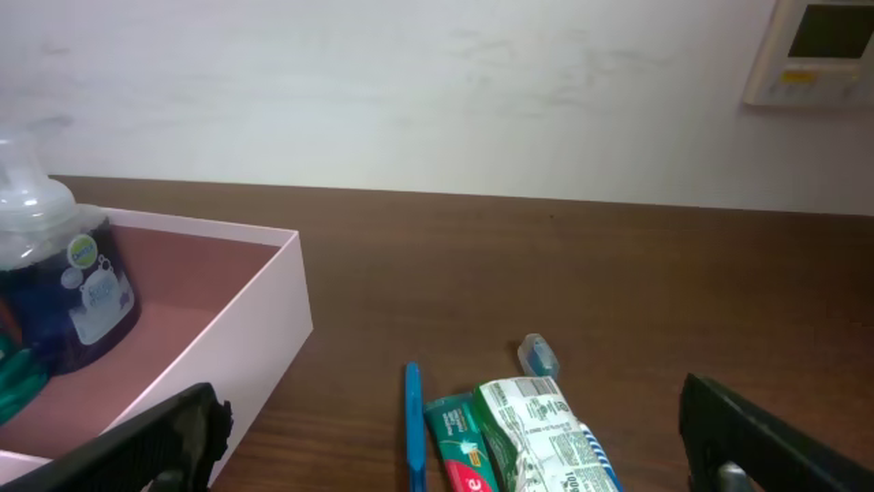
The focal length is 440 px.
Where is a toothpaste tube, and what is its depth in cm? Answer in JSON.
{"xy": [451, 421], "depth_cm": 27.8}
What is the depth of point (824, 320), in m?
0.395
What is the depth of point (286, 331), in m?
0.322
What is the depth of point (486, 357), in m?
0.345
